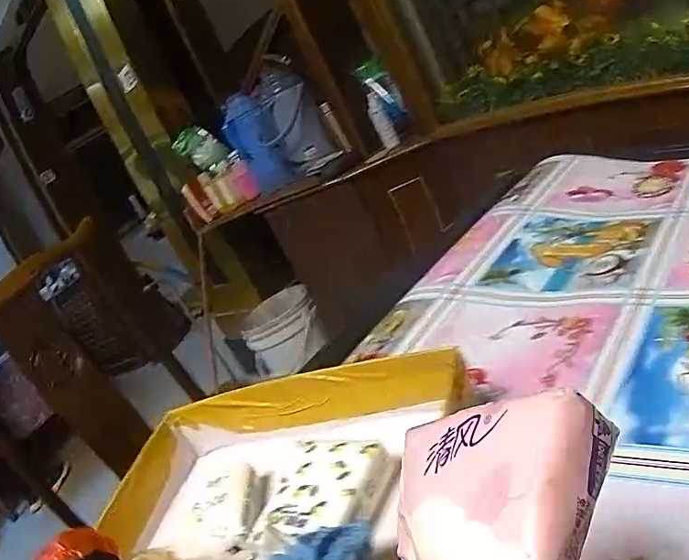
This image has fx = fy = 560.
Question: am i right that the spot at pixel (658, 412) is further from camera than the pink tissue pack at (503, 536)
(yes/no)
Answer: Yes

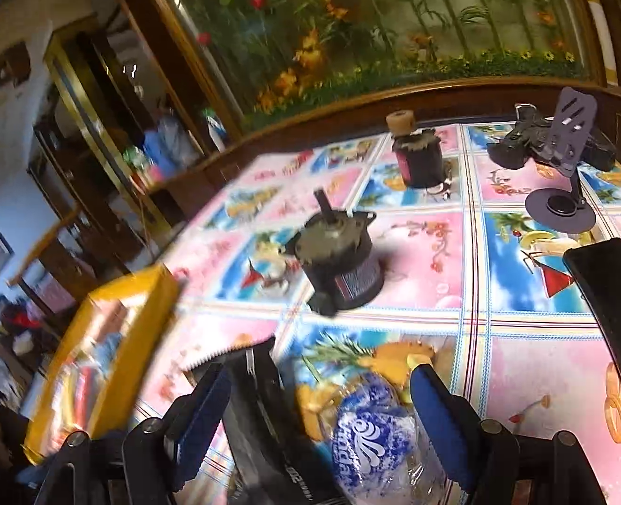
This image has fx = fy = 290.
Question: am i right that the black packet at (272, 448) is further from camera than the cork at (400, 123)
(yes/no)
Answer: No

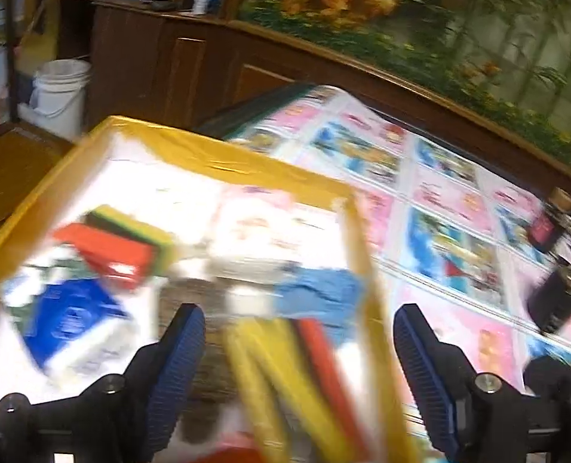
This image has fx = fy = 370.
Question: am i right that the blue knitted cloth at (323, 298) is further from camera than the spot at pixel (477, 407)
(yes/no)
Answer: Yes

